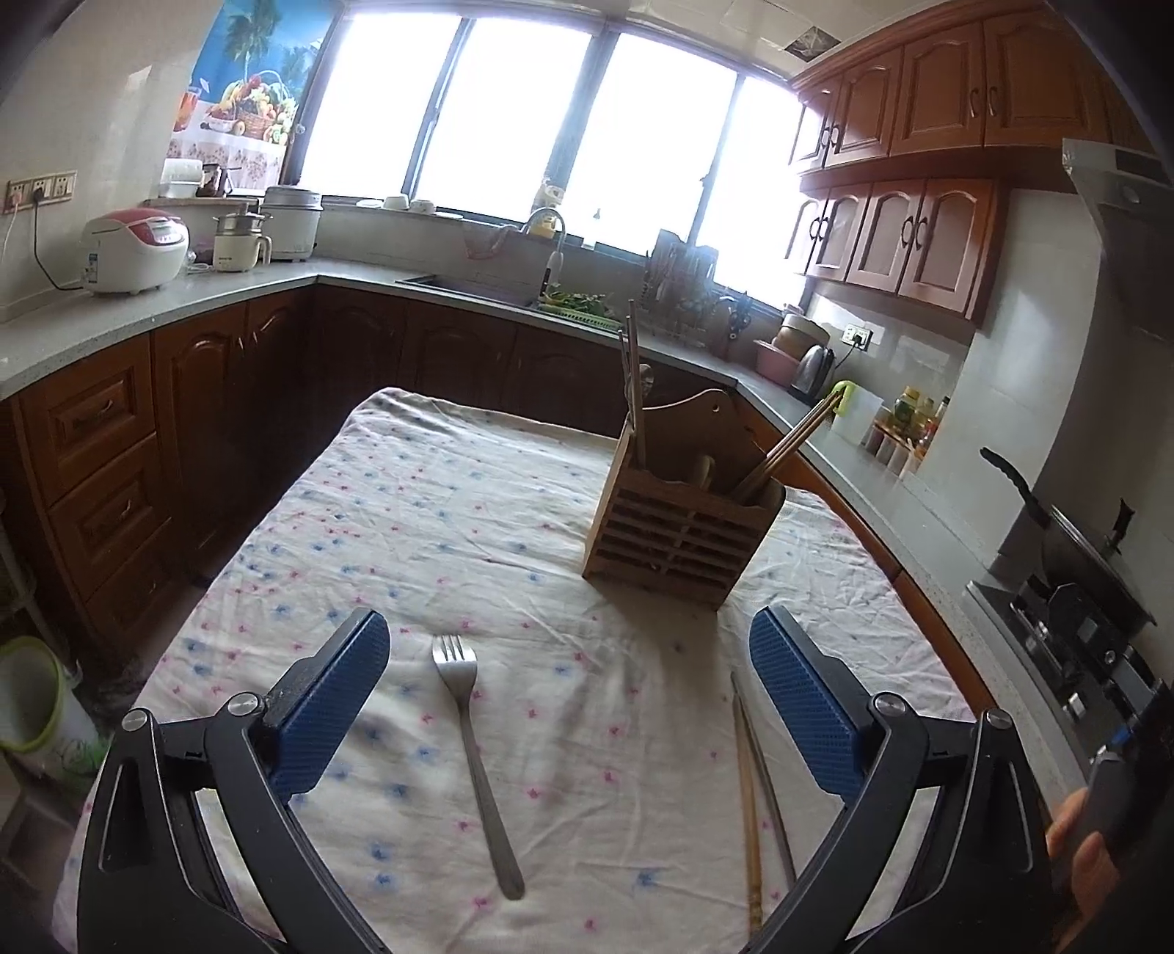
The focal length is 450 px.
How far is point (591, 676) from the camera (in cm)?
30.6
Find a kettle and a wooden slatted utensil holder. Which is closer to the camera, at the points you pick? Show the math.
Kettle: at (811, 371), depth ≈ 140.4 cm
Wooden slatted utensil holder: at (679, 525), depth ≈ 37.2 cm
Comparison: 37.2 < 140.4
Closer to the camera: wooden slatted utensil holder
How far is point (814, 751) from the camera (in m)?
0.069
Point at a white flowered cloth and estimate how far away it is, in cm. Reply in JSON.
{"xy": [456, 514], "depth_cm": 42.9}
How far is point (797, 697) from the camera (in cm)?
8.2
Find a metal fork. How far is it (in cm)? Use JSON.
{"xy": [478, 756], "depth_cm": 22.6}
